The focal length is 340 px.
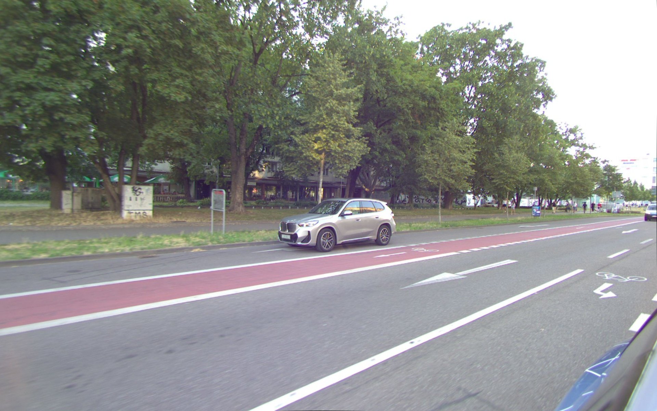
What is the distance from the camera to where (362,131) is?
16.5 metres

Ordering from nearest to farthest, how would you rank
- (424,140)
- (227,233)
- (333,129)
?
(227,233)
(333,129)
(424,140)

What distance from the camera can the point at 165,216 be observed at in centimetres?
1615

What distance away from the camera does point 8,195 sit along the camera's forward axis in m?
30.7

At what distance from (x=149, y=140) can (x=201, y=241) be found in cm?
454

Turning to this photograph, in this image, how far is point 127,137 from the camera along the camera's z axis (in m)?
14.7

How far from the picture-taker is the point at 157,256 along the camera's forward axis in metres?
8.93

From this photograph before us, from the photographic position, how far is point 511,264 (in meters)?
8.17

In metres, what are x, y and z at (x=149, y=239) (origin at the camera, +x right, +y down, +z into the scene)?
(-5.72, 1.18, 11.11)

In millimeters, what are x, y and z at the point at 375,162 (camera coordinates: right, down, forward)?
(4346, -3171, 28603)

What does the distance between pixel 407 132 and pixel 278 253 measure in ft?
43.3

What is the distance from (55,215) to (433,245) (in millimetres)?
16315

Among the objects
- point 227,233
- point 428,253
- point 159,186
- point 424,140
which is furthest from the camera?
point 159,186

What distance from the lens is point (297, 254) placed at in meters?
9.31

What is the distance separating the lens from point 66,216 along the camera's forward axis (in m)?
14.9

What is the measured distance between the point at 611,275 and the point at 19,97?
1560 cm

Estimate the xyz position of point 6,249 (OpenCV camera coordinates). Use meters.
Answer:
(-8.24, 1.20, 8.81)

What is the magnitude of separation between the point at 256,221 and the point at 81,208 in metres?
8.42

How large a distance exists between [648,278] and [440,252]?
4.42 m

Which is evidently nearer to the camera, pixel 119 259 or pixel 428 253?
pixel 119 259

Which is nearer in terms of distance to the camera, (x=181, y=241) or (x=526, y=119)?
(x=181, y=241)

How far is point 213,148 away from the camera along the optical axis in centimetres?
2045

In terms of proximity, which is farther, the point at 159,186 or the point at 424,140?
the point at 159,186
